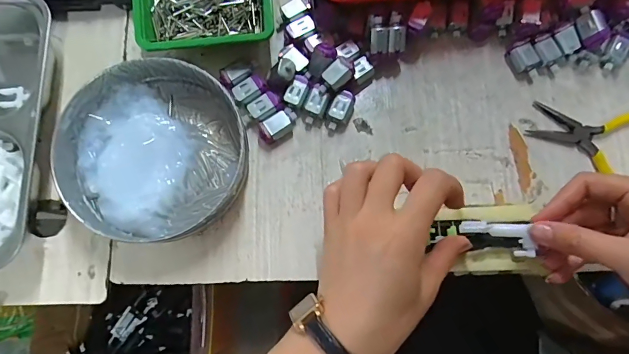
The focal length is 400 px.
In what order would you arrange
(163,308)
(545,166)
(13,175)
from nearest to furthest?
(13,175), (545,166), (163,308)

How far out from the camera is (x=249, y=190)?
12.97 inches

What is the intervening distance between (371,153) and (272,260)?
12.0cm

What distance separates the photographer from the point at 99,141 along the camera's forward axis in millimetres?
325

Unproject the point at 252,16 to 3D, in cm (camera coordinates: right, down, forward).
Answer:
(-5.2, -13.4, 33.0)

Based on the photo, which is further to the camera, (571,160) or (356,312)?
(571,160)

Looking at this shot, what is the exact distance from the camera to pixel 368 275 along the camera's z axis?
0.754 feet

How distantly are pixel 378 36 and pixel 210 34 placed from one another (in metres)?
0.14

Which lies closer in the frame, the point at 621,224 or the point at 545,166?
the point at 621,224

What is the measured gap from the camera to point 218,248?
0.32 m

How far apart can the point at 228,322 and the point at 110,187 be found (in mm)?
463

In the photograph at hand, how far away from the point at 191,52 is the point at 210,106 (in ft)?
0.17

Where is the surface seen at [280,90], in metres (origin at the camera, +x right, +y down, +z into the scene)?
(-0.029, -0.074, 0.337)

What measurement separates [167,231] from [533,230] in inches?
10.72

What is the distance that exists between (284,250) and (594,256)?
0.694 feet

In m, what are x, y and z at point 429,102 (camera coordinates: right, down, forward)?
(0.100, -0.065, 0.344)

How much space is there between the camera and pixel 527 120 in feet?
1.12

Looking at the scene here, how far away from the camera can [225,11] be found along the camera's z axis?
1.081 ft

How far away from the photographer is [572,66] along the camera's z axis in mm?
353

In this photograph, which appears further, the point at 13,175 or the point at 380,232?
the point at 13,175

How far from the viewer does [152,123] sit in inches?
12.65

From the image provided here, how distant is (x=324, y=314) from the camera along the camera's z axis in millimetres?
240

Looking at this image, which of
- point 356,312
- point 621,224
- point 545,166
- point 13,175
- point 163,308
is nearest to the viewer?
point 356,312
